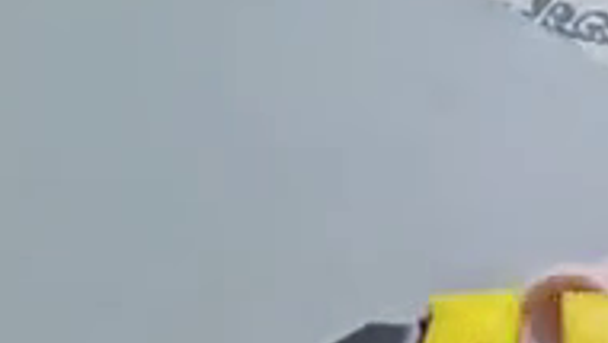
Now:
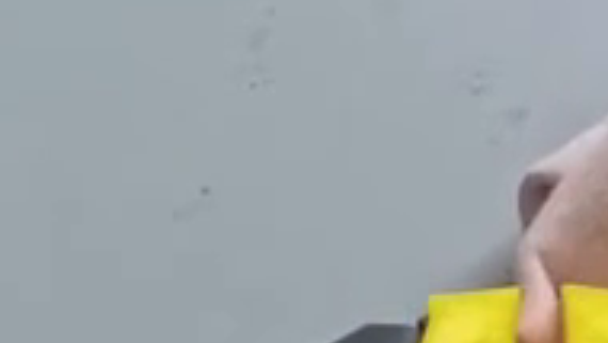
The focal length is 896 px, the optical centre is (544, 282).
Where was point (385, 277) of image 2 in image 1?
out of view
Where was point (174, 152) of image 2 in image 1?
out of view
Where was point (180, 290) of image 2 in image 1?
out of view
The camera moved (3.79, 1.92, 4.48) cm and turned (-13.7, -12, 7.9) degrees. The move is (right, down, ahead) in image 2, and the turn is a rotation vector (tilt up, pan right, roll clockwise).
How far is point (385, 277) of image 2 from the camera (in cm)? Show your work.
Same point in image 1: out of view, so can't triangulate
Estimated depth ≈ 24.1 cm
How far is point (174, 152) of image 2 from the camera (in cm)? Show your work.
Same point in image 1: out of view, so can't triangulate
Estimated depth ≈ 26.8 cm
